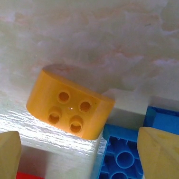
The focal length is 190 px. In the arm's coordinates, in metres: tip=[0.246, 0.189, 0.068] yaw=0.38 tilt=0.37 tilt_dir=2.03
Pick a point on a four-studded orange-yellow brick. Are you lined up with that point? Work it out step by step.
Four-studded orange-yellow brick: at (70, 109)
Where the gripper would land: (80, 114)
Gap right in the image ≈ -0.007 m
Gap up in the image ≈ 0.004 m
Image right, in the arm's axes = (cos(yaw), sin(yaw)) = (cos(0.38), sin(0.38)) = (0.929, 0.371)
Image up, in the arm's axes = (-sin(yaw), cos(yaw)) = (-0.371, 0.929)
Move = gap right · image right + gap up · image up = -0.007 · (0.929, 0.371) + 0.004 · (-0.371, 0.929) = (-0.008, 0.001) m
New position = tip + move = (0.246, 0.189) + (-0.008, 0.001) = (0.238, 0.190) m
Length of the move = √((-0.008)² + 0.001²) = 0.008 m
Lined up (within 0.02 m)? 0.008 < 0.02, so yes
